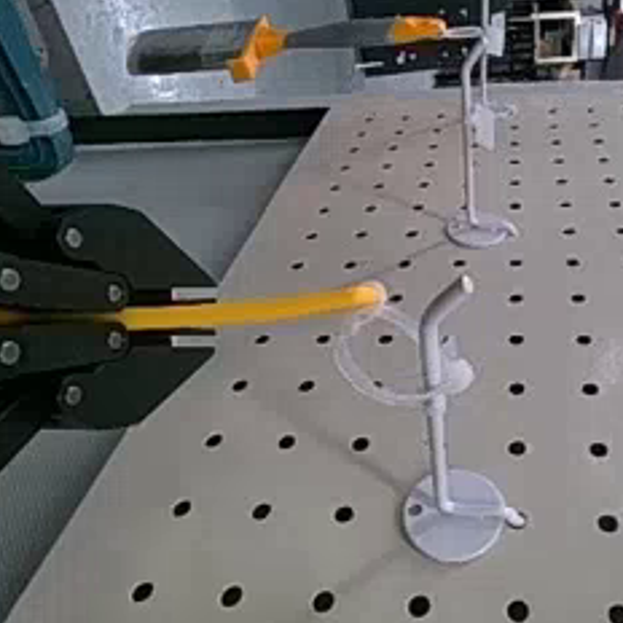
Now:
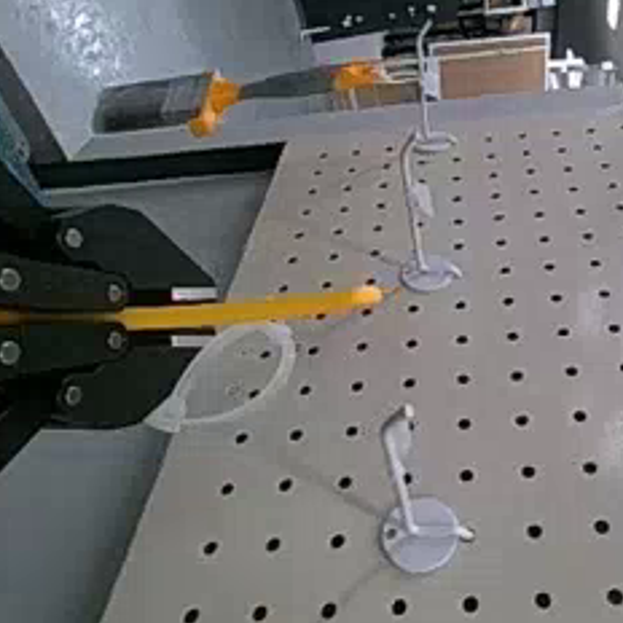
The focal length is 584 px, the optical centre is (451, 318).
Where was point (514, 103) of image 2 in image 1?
[577, 90]
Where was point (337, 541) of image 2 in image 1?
[343, 514]
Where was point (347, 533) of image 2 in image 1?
[358, 505]
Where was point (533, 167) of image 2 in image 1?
[601, 138]
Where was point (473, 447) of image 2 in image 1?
[528, 416]
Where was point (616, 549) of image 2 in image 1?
out of view
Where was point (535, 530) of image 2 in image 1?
[609, 522]
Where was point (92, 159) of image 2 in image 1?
[125, 115]
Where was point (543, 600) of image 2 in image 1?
[620, 615]
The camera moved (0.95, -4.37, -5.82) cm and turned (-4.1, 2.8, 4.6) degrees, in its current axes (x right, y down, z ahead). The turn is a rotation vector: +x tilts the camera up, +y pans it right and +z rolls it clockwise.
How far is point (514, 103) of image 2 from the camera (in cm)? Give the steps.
Same point in image 1: (577, 90)
Lens distortion: small
Without the rotation = (577, 90) rotated by (4.1, -2.8, -4.6) degrees = (530, 34)
Parallax in y = 34 - 103 = -69 px
Pixels from centre = 34 - 318 = -284 px
Depth = (focal length * move down - pixels from centre * move ahead) / parallax = (584 * (-4.37) - (-284) * (-5.82)) / (-69) = (-2552.08 - 1652.88) / (-69) = -4204.96 / (-69) = 60.9 cm
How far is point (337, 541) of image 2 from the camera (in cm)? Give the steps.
Same point in image 1: (343, 514)
Lens distortion: small
Without the rotation = (343, 514) rotated by (4.1, -2.8, -4.6) degrees = (330, 479)
Parallax in y = 479 - 541 = -62 px
Pixels from centre = 479 - 318 = 161 px
Depth = (focal length * move down - pixels from centre * move ahead) / parallax = (584 * (-4.37) - 161 * (-5.82)) / (-62) = (-2552.08 - (-937.02)) / (-62) = -1615.06 / (-62) = 26.0 cm
